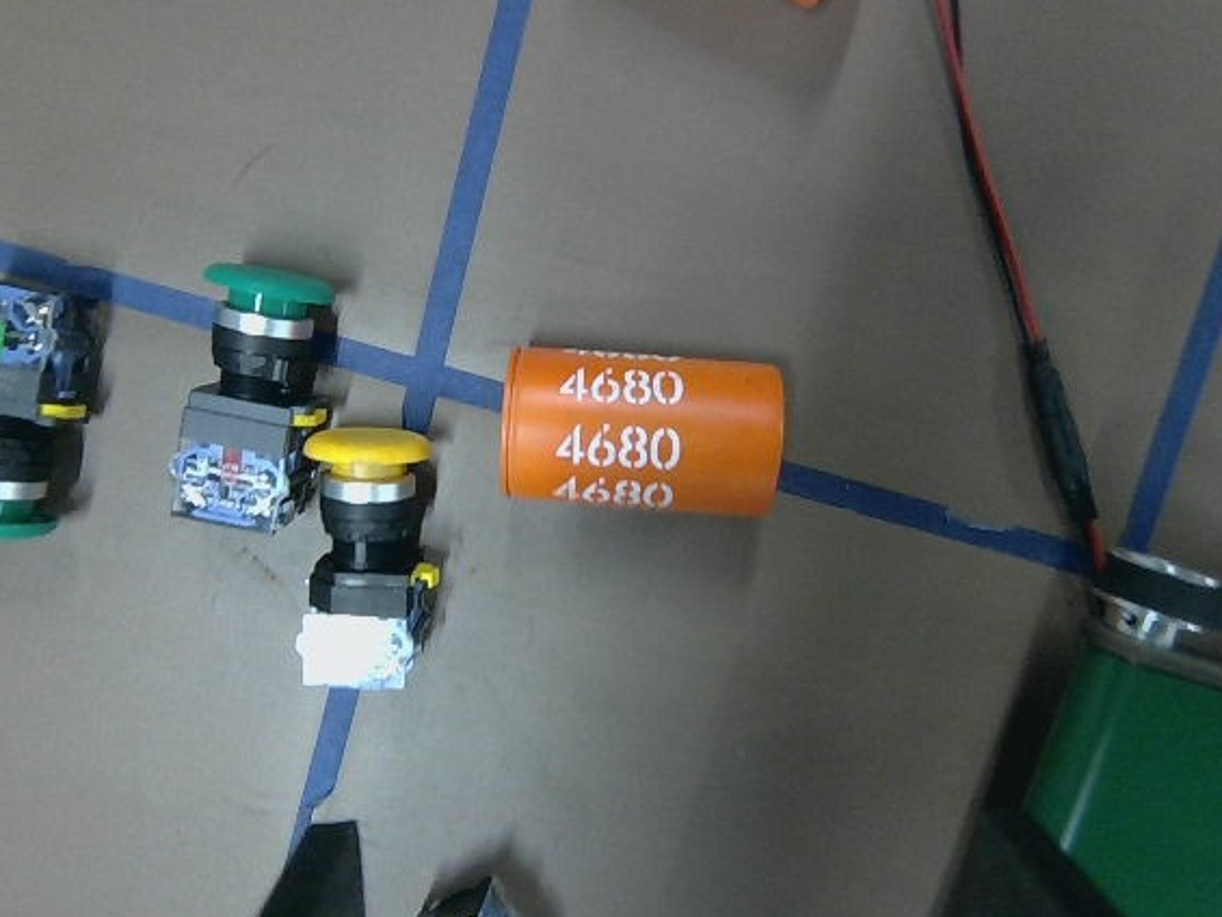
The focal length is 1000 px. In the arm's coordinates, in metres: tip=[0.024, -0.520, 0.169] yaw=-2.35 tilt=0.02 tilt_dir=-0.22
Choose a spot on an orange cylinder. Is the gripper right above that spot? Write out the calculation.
Orange cylinder: at (615, 431)
Where the gripper would land: (627, 598)
Gap right in the image ≈ -0.004 m
Gap up in the image ≈ 0.058 m
Image right, in the arm's axes = (cos(yaw), sin(yaw)) = (cos(-2.35), sin(-2.35)) = (-0.703, -0.711)
Image up, in the arm's axes = (-sin(yaw), cos(yaw)) = (0.711, -0.703)
Move = gap right × image right + gap up × image up = -0.004 × (-0.703, -0.711) + 0.058 × (0.711, -0.703) = (0.044, -0.038) m
Target = tip + move = (0.024, -0.520) + (0.044, -0.038) = (0.068, -0.558) m
Length of the move = √(0.044² + (-0.038)²) = 0.058 m
Lined up (within 0.02 m)? 0.058 ≥ 0.02, so no
